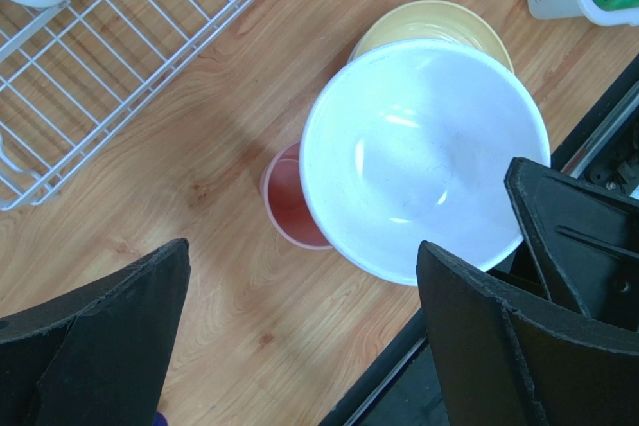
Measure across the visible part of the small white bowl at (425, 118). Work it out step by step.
Actual size ≈ 11.5 cm
Edge pixels: (380, 277), (462, 45)
Size in the image = √((462 - 380)² + (277 - 45)²) = 246 px
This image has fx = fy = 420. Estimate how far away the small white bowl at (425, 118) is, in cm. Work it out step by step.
Depth = focal length · actual size / size in the image = 420 · 11.5 / 246 = 19.6 cm
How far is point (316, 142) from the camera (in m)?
0.20
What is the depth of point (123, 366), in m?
0.10
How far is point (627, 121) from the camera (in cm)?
53.3
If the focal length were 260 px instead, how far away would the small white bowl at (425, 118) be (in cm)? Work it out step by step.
Depth = focal length · actual size / size in the image = 260 · 11.5 / 246 = 12.2 cm
